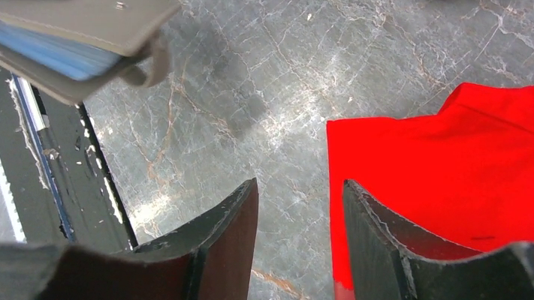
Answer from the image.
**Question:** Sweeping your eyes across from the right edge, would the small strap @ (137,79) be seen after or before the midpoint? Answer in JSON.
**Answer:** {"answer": "after"}

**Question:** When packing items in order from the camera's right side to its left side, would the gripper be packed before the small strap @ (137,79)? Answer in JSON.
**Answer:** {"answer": "yes"}

